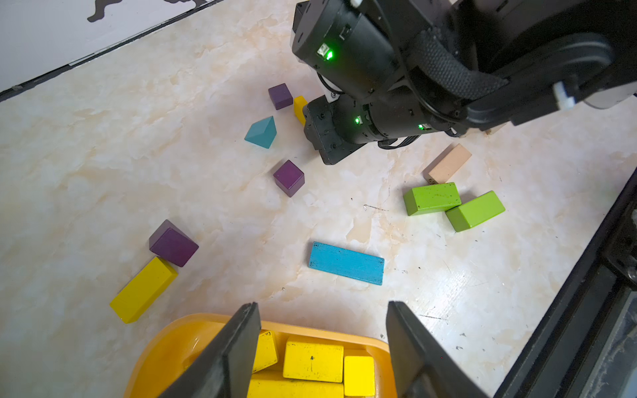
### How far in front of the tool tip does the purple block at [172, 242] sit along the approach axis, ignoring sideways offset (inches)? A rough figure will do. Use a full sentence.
The forward distance from the fingertips along the gripper's pointing direction to the purple block at [172, 242] is 6 in.

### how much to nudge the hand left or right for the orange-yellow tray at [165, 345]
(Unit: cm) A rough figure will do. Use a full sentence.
To be in line with the orange-yellow tray at [165, 345], the fingertips should slide 14 cm left.

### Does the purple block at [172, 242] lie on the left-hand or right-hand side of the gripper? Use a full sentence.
For alignment with the purple block at [172, 242], the direction of travel is left.

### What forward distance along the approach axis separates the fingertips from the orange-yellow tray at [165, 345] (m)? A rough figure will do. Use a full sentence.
Along the tool axis, the orange-yellow tray at [165, 345] sits beyond the tool tip by 0.06 m.

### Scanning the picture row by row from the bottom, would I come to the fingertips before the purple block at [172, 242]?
Yes.

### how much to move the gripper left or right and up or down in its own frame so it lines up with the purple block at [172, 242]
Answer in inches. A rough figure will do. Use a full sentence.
Aligning the claw with the purple block at [172, 242] in the gripper's frame takes 7 in left and 3 in down.

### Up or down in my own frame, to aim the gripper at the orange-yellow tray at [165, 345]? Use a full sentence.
To aim directly at the orange-yellow tray at [165, 345], the end effector must shift, in its own frame, down.

